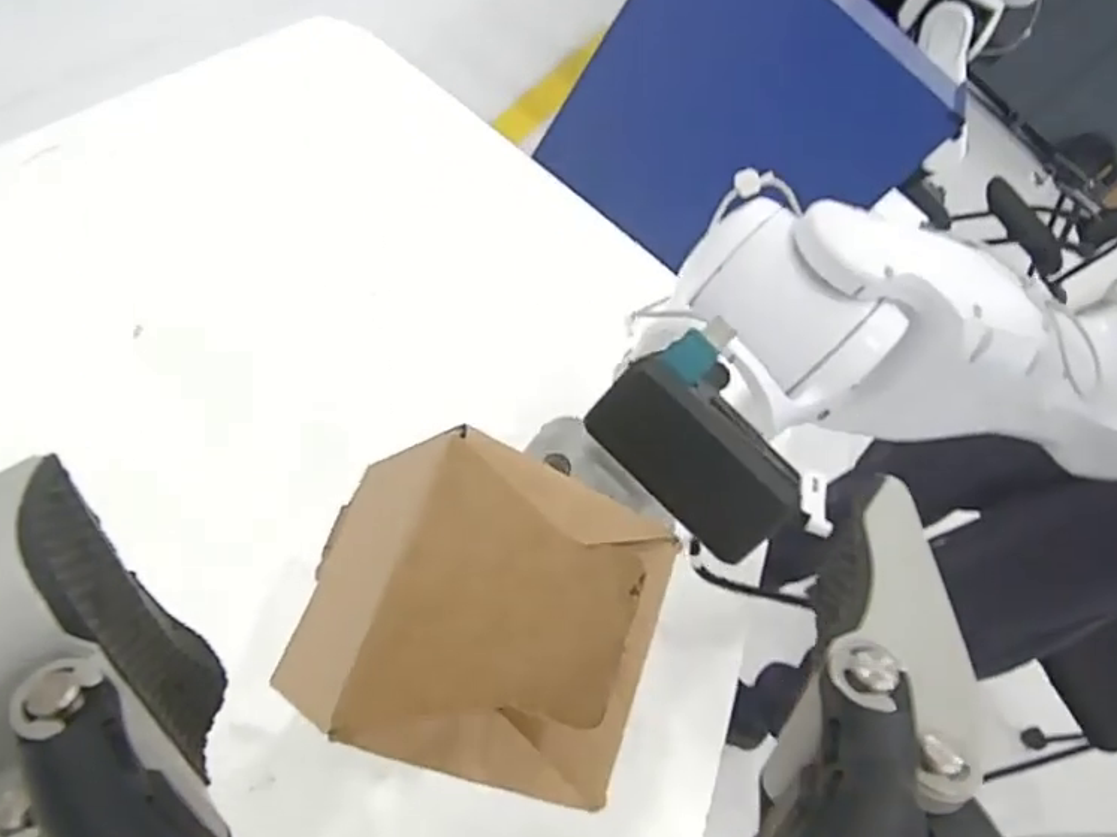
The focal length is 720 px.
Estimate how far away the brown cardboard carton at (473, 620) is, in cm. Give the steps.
Actual span ≈ 8.4 cm
Opposite edges: (430, 769), (522, 454)
Apparent span = √((522 − 430)² + (769 − 454)²) = 328 px
Distance = focal length × actual span / apparent span = 720 × 8.4 / 328 = 18.4 cm
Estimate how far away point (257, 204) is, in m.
0.508
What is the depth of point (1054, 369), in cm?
38.3
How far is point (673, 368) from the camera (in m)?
0.218
